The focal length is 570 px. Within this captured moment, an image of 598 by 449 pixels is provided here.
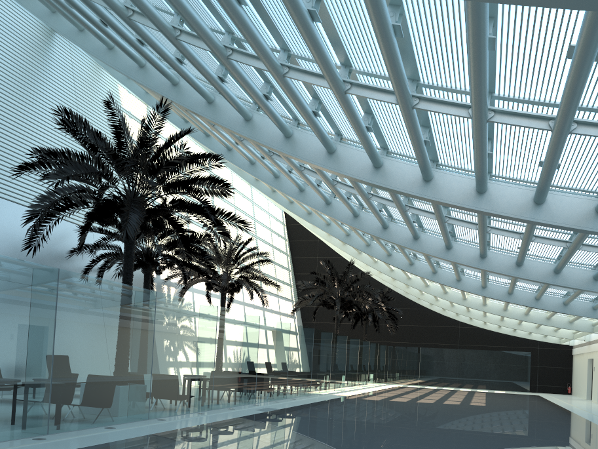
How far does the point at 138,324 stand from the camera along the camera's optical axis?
11.1m

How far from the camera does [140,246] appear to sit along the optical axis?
1891 centimetres

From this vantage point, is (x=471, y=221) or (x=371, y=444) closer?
(x=371, y=444)

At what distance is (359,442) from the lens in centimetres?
984

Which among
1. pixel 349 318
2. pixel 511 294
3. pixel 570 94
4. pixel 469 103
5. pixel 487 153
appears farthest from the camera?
pixel 349 318

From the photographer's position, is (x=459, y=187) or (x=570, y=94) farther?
(x=459, y=187)

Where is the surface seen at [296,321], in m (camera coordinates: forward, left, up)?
(41.47, 0.19, -7.05)

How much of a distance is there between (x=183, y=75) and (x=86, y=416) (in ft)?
21.0

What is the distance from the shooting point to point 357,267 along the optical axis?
42408 mm

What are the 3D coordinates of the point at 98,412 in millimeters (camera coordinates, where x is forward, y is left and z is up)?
(9719, 3572, -3297)

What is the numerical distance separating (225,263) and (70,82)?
8.73 m

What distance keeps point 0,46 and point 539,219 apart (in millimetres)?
17364

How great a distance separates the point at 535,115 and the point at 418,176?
11.3ft

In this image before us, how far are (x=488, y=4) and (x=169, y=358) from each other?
9.31 m

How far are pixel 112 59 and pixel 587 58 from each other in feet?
34.5

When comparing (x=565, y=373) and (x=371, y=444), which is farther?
(x=565, y=373)

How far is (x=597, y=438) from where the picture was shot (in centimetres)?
1242

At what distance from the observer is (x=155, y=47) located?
1039 cm

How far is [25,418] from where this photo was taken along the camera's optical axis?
8.15 meters

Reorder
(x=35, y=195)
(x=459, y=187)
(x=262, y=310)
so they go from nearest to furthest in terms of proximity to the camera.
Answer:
1. (x=459, y=187)
2. (x=35, y=195)
3. (x=262, y=310)

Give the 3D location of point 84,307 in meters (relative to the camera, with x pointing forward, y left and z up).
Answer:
(9.62, 3.65, -1.40)

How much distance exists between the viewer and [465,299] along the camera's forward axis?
89.6 feet

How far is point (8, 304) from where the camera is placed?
8.10m
